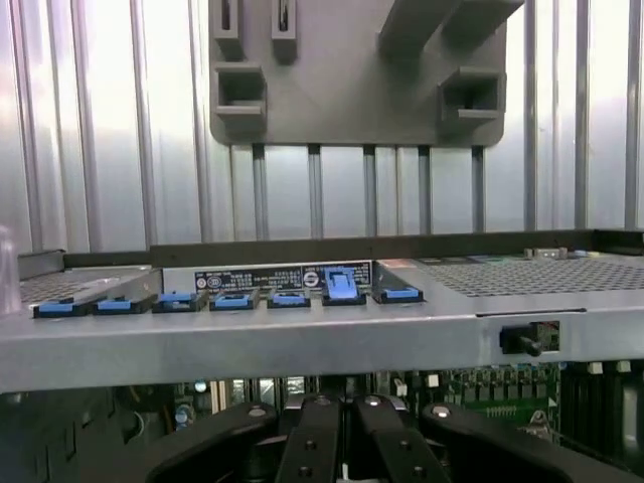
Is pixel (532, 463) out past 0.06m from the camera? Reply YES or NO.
YES.
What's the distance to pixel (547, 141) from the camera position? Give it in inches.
The camera is 11.5in from pixel (547, 141).
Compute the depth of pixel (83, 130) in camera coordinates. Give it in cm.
27.2cm from the camera.
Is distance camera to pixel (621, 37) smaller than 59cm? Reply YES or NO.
YES.
